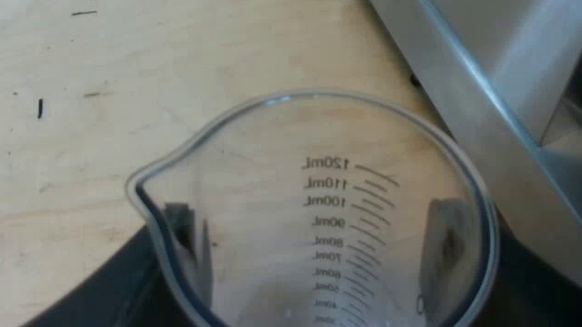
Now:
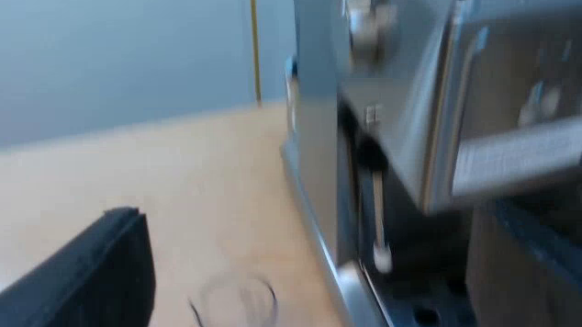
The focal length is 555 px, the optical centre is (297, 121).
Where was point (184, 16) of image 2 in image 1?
out of view
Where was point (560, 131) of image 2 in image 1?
out of view
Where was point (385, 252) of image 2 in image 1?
out of view
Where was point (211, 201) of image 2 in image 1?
[207, 17]
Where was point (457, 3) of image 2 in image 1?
out of view
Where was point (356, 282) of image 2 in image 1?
out of view
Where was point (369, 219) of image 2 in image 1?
out of view
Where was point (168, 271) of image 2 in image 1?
[120, 136]
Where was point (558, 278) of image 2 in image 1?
on the gripper
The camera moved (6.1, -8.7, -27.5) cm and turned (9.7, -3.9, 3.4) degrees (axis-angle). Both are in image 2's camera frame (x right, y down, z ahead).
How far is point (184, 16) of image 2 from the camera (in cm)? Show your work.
Match in image 1: out of view, so can't triangulate
Depth ~ 107.3 cm
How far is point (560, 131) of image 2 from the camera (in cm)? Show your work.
Match in image 1: out of view, so can't triangulate
Depth ~ 25.2 cm
